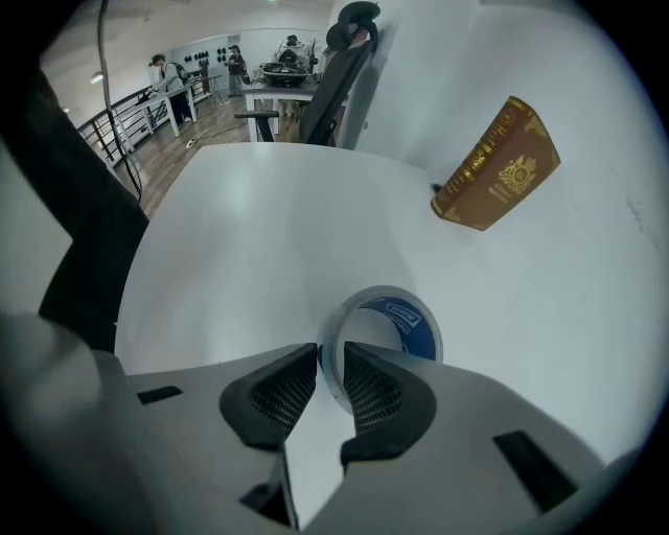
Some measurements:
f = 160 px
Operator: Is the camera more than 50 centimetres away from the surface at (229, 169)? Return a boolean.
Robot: false
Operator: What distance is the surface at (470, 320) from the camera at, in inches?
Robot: 7.2 inches or so.
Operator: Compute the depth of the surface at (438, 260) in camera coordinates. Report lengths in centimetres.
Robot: The surface at (438, 260) sits about 21.2 centimetres away.
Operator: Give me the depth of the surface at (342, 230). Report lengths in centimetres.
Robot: Somewhere near 19.4 centimetres.
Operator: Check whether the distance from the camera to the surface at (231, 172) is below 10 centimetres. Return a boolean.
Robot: false
